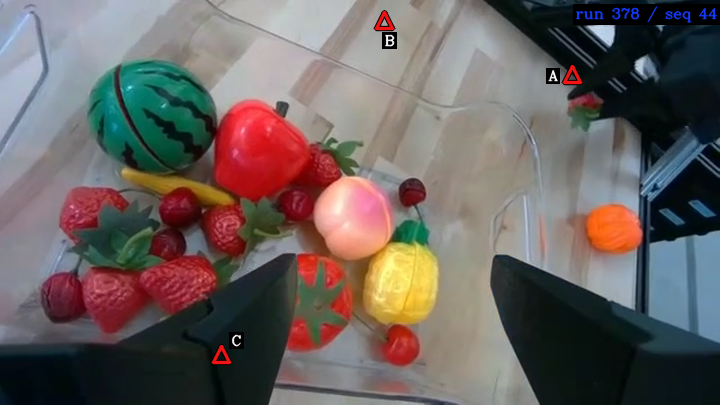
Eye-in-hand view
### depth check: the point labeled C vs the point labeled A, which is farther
The point labeled A is farther.

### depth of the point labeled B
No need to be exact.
Roughly 0.36 metres.

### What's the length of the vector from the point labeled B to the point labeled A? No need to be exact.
Close to 0.28 metres.

